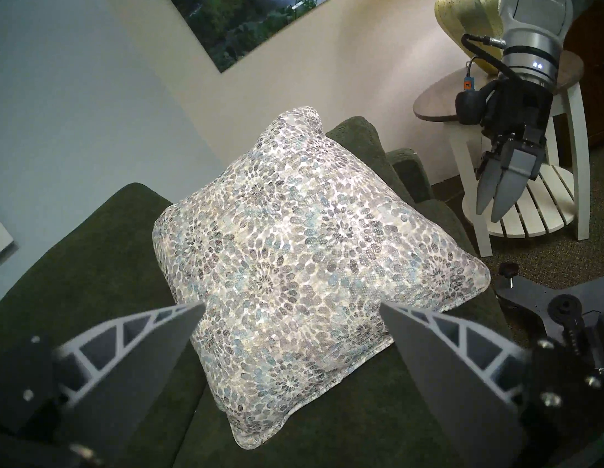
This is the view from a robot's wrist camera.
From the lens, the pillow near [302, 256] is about 34.3cm away.
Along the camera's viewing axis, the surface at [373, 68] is 127.9cm out.
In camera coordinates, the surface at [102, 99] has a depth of 103.8cm.
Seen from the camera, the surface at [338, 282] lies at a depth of 33.0cm.
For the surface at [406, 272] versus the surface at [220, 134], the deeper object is the surface at [220, 134].
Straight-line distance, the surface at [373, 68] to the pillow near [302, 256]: 132.1cm.
